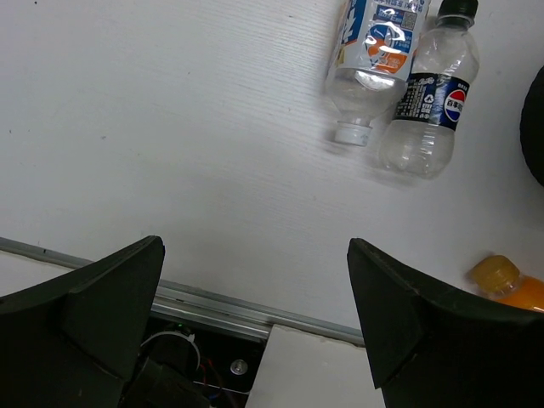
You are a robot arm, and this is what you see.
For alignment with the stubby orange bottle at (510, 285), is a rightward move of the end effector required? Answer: yes
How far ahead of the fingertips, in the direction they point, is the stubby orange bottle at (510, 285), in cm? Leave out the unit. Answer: 6.9
